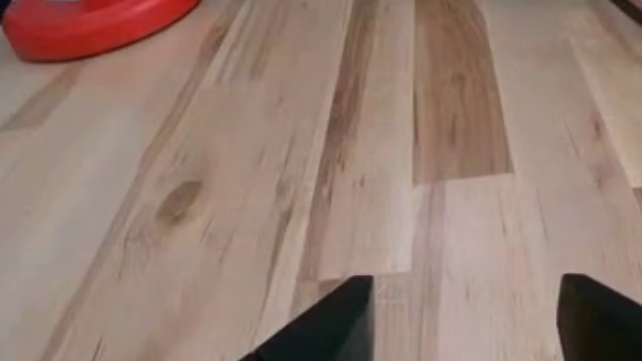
Depth of the point at column 402, row 231 from the viewer, in centimeters? Format: JSON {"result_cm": 23.7}
Is the point at column 585, row 162 more remote from the camera than the point at column 538, row 25? Format: JSON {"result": false}
Estimate the camera's range to the point at column 592, row 108. (in centimeters) Format: JSON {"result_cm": 26.6}
What's the z-distance of the point at column 495, row 2 from the camera, in centimeters? Format: JSON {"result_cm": 37.5}
Determine whether the point at column 45, row 220 is located at a distance greater than 50 cm from the camera. Format: JSON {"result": false}
please estimate depth for the point at column 611, row 235
(in centimeters) Format: JSON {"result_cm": 20.6}
